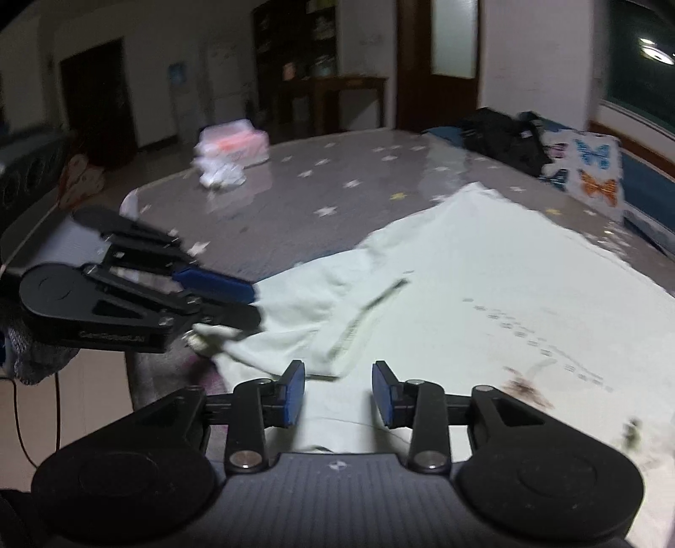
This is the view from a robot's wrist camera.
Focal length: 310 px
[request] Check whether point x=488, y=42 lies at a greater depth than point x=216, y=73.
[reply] no
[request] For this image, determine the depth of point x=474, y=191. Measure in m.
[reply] 0.41
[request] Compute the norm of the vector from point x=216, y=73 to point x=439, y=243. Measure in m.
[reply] 4.81
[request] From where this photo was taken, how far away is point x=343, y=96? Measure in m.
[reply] 2.90
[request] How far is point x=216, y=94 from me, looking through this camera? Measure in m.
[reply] 3.64
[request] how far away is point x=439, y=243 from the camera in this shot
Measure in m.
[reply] 0.32
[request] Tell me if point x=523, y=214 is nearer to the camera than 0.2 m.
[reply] no
